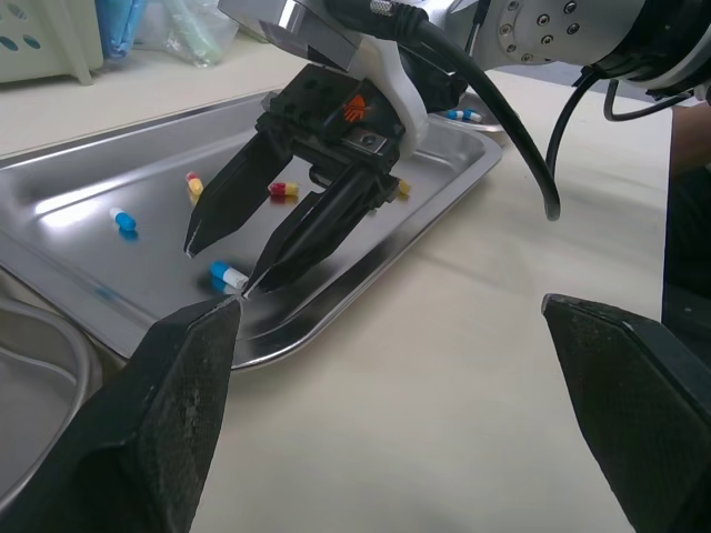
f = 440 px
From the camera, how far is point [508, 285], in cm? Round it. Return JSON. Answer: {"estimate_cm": 22}
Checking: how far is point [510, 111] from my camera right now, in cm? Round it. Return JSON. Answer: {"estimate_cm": 15}
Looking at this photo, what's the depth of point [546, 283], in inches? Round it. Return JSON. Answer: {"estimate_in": 9}
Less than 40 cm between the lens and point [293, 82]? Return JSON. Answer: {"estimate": true}
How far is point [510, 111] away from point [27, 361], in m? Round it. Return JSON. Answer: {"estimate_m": 0.18}
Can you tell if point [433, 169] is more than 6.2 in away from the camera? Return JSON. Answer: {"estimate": true}
